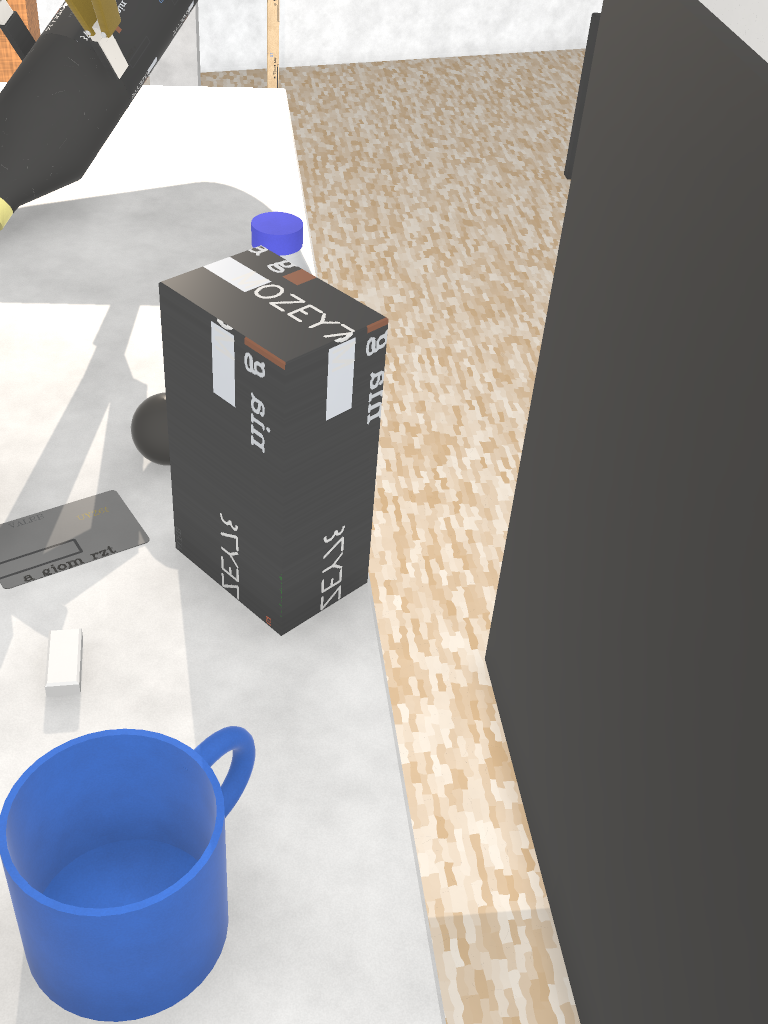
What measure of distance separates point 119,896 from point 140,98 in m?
0.929

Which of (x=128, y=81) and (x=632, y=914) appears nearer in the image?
(x=128, y=81)

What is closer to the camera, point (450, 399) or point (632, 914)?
point (632, 914)

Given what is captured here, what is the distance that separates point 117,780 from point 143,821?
3.0cm

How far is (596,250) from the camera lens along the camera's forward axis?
4.199ft

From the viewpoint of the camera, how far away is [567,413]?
140.4cm

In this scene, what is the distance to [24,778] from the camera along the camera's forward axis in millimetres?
442

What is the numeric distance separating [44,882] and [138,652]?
0.467 ft

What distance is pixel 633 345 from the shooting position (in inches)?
46.26

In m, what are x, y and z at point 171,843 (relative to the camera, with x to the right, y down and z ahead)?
(-0.094, 0.146, 0.505)

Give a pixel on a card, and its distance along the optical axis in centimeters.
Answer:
[66,538], 66.1 centimeters

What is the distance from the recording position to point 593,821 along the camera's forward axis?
4.432ft

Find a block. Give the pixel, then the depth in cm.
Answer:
[64, 662], 57.6 cm

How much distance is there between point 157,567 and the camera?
0.648 m

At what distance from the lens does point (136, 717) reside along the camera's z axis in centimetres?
56.5

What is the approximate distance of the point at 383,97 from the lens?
3832 mm

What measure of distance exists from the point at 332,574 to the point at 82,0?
0.535m

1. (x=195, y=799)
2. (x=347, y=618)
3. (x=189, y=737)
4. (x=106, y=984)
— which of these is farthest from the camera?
(x=347, y=618)

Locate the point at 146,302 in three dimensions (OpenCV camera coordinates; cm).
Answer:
(-18.1, -15.9, 87.2)
